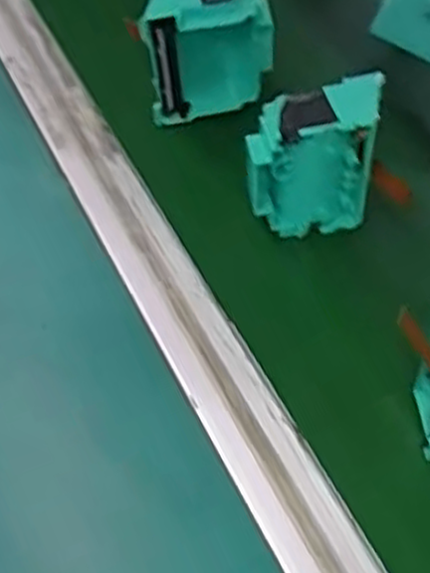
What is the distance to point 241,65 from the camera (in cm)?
50.5

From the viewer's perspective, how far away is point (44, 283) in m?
0.435

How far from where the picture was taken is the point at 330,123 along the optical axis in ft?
1.302

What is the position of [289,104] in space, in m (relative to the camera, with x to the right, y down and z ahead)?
(0.040, -0.093, 0.415)

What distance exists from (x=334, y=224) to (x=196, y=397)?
13.9 centimetres

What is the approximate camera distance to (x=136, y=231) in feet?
1.461

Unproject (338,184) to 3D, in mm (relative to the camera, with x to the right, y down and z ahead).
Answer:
(69, -55, 429)

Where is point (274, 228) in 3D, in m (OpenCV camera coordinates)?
(0.035, -0.032, 0.446)

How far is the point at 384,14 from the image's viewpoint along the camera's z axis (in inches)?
20.99

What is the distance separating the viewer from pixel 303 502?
0.340 m

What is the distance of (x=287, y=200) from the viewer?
1.420 feet

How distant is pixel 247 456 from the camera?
1.174ft

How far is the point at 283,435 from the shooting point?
366mm

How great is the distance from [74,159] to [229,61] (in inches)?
4.46

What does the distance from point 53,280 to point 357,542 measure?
219 mm

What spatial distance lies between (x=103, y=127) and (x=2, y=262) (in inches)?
4.43

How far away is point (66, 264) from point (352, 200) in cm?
16.4
